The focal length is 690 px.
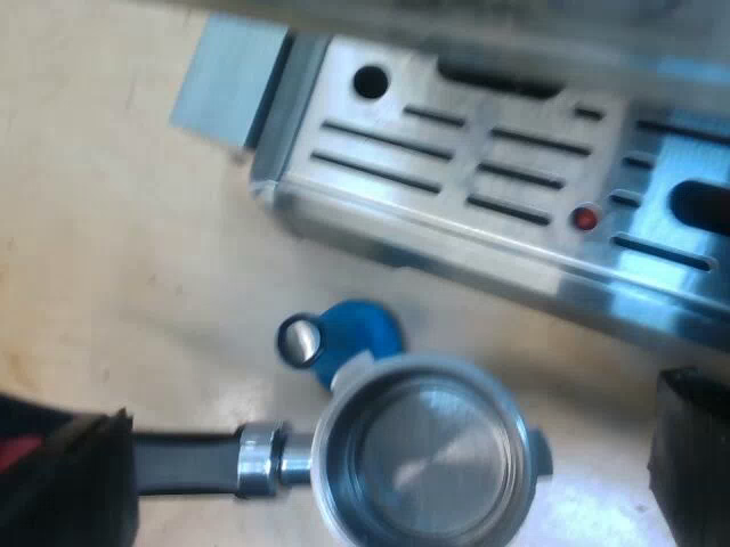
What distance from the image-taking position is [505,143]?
0.945ft

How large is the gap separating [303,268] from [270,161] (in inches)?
2.77

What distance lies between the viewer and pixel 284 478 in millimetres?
220

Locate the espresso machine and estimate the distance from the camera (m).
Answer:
(491, 194), 0.288 m

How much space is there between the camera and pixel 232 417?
0.383m

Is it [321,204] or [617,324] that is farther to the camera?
[321,204]

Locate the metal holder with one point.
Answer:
[428, 462]

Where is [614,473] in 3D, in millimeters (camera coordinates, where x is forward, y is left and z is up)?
(307, -105, -82)

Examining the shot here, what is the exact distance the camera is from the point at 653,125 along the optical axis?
26.7cm

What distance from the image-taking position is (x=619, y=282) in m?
0.265

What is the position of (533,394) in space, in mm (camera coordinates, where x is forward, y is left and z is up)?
(325, -73, -51)

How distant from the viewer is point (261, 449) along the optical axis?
0.718 feet

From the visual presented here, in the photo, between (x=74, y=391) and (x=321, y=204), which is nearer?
(x=321, y=204)

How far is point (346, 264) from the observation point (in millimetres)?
371

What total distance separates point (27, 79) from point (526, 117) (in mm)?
360

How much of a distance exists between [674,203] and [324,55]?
169 mm

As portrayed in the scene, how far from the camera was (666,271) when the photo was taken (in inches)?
10.19

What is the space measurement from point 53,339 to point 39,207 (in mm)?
88

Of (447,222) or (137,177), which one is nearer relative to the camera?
(447,222)
